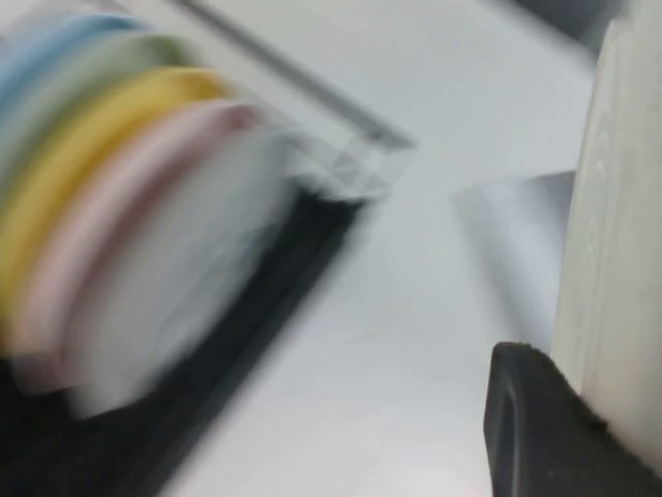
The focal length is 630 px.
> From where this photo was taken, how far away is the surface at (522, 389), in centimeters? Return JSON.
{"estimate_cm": 9.3}
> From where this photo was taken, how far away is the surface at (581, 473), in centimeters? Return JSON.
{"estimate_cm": 6.9}
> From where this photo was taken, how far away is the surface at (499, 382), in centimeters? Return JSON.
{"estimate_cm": 11.0}
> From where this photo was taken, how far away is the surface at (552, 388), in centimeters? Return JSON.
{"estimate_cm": 9.3}
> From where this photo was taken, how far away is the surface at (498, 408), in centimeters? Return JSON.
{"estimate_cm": 11.0}
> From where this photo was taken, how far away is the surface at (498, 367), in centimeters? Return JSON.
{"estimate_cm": 11.1}
